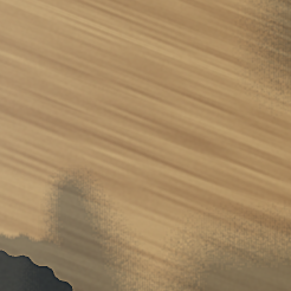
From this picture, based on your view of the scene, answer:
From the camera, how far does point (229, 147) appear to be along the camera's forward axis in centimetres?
20.2

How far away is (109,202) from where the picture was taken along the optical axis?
0.191 meters

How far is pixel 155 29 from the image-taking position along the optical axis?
213 millimetres

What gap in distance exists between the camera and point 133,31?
211 mm

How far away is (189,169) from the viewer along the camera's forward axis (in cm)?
19.8

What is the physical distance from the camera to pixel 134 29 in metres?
0.212

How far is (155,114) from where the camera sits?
20.2 centimetres
